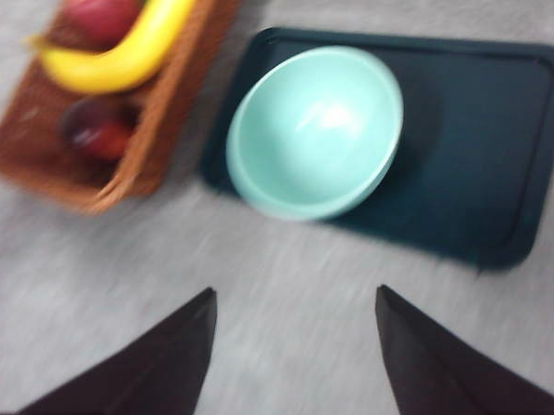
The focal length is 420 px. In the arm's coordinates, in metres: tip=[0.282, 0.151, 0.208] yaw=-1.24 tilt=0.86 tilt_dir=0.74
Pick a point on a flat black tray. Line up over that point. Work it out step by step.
Flat black tray: at (493, 145)
Where the gripper would land: (410, 343)
Offset right in the picture ≈ 0.069 m
Offset up in the picture ≈ 0.128 m
Picture right, in the arm's axes = (cos(yaw), sin(yaw)) = (cos(-1.24), sin(-1.24)) = (0.325, -0.946)
Picture up, in the arm's axes = (-sin(yaw), cos(yaw)) = (0.946, 0.325)
Move = offset right × picture right + offset up × picture up = 0.069 × (0.325, -0.946) + 0.128 × (0.946, 0.325) = (0.144, -0.024) m
Target = tip + move = (0.282, 0.151) + (0.144, -0.024) = (0.426, 0.127) m
Length of the move = √(0.144² + (-0.024)²) = 0.146 m
Already lined up (within 0.02 m)? 0.146 ≥ 0.02, so no
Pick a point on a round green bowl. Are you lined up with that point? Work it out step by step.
Round green bowl: at (316, 132)
Where the gripper would land: (410, 343)
Offset right in the picture ≈ -0.055 m
Offset up in the picture ≈ 0.162 m
Picture right, in the arm's axes = (cos(yaw), sin(yaw)) = (cos(-1.24), sin(-1.24)) = (0.325, -0.946)
Picture up, in the arm's axes = (-sin(yaw), cos(yaw)) = (0.946, 0.325)
Move = offset right × picture right + offset up × picture up = -0.055 × (0.325, -0.946) + 0.162 × (0.946, 0.325) = (0.135, 0.105) m
Target = tip + move = (0.282, 0.151) + (0.135, 0.105) = (0.417, 0.256) m
Length of the move = √(0.135² + 0.105²) = 0.171 m
Lined up (within 0.02 m)? 0.171 ≥ 0.02, so no
